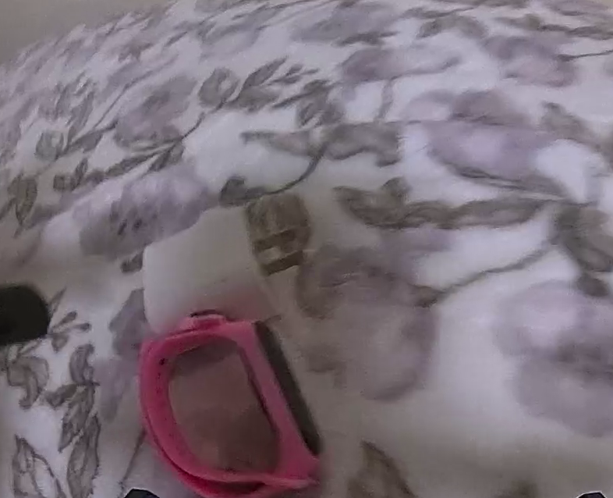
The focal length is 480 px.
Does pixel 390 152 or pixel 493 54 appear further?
pixel 493 54

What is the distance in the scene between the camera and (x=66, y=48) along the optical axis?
48.9 cm

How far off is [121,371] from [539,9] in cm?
32.8

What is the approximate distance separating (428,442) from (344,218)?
9.4cm

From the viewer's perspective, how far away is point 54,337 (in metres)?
0.20

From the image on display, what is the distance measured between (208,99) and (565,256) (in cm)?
22.1

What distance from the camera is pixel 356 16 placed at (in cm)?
31.0

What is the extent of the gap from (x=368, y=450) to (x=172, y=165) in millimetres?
182

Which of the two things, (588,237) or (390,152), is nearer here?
(588,237)

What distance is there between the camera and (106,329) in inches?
7.56

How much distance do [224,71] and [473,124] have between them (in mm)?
173

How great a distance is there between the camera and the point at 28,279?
0.749 feet

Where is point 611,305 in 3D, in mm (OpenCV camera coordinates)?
(102, 15, 138)

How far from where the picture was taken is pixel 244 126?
0.823 ft

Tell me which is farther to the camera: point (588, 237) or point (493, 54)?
point (493, 54)

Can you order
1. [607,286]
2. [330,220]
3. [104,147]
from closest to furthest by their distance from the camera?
[607,286], [330,220], [104,147]

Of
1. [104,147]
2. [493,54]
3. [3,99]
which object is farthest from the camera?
[3,99]

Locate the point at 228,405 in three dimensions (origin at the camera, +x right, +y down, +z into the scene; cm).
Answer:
(-2.7, 5.2, 15.4)

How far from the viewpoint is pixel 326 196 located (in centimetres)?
20.0

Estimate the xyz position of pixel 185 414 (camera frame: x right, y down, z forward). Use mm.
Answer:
(-43, 56, 157)

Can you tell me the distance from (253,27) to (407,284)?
0.27m

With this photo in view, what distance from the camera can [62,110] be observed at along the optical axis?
361 mm

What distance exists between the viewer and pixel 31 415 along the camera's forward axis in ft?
0.58
